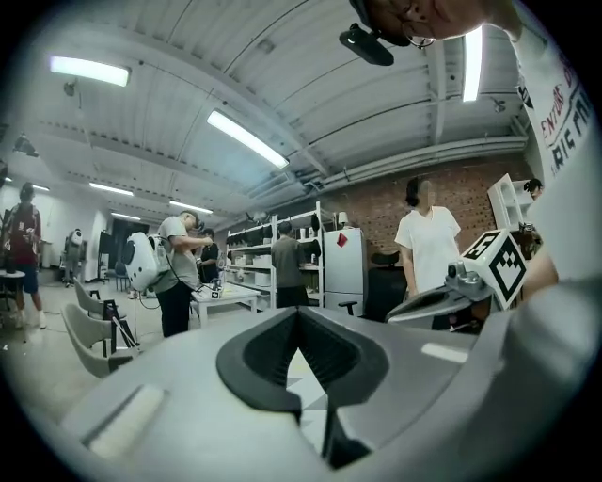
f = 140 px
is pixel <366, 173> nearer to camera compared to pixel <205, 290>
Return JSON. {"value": false}
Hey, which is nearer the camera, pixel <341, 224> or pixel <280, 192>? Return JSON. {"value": "pixel <341, 224>"}
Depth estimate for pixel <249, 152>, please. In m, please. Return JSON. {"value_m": 2.15}
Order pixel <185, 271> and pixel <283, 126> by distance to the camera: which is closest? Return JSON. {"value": "pixel <185, 271>"}
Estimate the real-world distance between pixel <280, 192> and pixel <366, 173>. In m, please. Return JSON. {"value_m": 1.78}
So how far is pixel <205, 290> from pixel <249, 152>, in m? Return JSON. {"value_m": 2.21}
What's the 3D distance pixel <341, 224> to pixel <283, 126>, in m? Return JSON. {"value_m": 1.65}
